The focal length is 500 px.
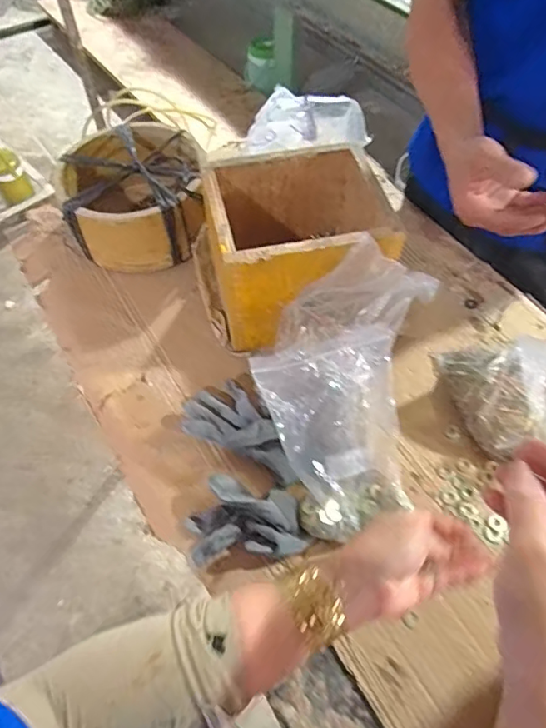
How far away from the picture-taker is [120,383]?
2.160ft

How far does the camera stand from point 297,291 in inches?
23.87

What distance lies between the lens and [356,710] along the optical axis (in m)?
0.472

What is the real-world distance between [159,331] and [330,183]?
12.54 inches

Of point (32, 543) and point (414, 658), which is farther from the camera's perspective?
point (32, 543)

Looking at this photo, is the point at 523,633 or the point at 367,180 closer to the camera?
the point at 523,633

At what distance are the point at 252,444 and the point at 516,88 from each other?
21.03 inches

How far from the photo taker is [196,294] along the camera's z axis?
0.742 meters

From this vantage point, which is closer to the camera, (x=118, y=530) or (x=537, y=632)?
(x=537, y=632)

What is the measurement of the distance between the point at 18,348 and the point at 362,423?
149.2 cm

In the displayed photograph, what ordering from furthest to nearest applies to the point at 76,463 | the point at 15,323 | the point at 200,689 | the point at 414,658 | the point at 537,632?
1. the point at 15,323
2. the point at 76,463
3. the point at 414,658
4. the point at 200,689
5. the point at 537,632

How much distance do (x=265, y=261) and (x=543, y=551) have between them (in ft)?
1.307

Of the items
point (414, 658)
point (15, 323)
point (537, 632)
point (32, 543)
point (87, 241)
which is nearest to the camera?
point (537, 632)

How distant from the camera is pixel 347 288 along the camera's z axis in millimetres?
591

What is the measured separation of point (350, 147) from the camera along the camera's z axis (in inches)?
25.60

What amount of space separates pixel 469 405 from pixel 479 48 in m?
0.453

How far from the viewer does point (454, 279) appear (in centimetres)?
77.2

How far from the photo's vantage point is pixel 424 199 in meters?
0.851

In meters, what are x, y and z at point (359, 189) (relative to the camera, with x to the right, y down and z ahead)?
(0.112, -0.226, 0.648)

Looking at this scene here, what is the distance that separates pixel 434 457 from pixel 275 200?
0.403 m

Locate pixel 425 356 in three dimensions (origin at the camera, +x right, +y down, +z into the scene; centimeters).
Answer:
(21.2, -1.1, 69.4)

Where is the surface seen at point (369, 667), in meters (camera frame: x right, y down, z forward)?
(0.094, 0.297, 0.490)

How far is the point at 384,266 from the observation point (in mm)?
592
